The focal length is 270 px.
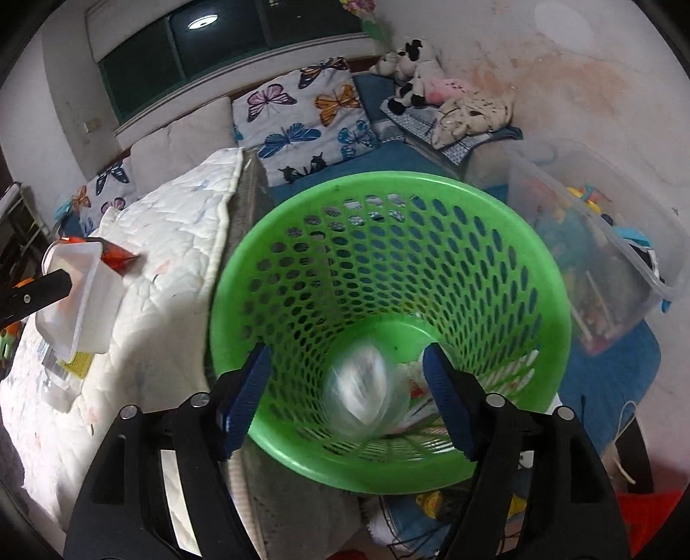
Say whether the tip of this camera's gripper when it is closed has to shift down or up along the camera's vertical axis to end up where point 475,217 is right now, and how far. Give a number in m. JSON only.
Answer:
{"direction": "up", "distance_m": 0.094}

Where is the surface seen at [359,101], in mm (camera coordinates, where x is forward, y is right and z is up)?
(995, 55, 787)

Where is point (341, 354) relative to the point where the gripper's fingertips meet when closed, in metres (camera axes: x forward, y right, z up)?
(0.249, -0.009, -0.076)

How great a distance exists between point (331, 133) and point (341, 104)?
0.462ft

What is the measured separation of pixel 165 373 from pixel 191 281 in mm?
92

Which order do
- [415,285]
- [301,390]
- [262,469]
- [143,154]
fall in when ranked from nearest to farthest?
[262,469] < [301,390] < [415,285] < [143,154]

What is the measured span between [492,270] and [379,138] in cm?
111.1

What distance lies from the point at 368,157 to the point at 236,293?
3.335 feet

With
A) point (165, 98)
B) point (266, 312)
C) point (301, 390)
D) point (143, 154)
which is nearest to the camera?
point (266, 312)

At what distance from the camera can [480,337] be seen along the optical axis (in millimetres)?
268

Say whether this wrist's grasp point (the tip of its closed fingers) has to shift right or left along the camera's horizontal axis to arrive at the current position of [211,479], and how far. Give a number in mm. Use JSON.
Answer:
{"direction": "left", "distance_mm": 33}

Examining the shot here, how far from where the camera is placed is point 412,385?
30.2 centimetres

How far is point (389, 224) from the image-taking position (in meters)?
0.291

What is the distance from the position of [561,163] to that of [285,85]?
1031 mm

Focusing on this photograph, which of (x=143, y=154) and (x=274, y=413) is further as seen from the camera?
(x=143, y=154)

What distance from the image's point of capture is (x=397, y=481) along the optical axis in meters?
0.100

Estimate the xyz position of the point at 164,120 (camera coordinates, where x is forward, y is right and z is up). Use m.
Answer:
(1.342, -1.330, 1.153)

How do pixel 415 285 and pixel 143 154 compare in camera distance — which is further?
pixel 143 154

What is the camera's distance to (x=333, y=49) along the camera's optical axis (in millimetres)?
1332

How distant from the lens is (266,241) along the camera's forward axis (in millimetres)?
232

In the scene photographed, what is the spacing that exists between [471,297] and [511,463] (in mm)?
259

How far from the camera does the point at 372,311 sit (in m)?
0.402

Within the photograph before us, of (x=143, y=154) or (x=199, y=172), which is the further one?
(x=143, y=154)

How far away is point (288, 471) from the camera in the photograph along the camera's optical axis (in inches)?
5.95

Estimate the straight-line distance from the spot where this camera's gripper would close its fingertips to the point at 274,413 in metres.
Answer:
0.069

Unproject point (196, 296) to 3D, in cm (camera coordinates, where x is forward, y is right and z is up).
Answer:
(20.3, -12.9, -1.6)

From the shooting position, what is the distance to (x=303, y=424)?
169 mm
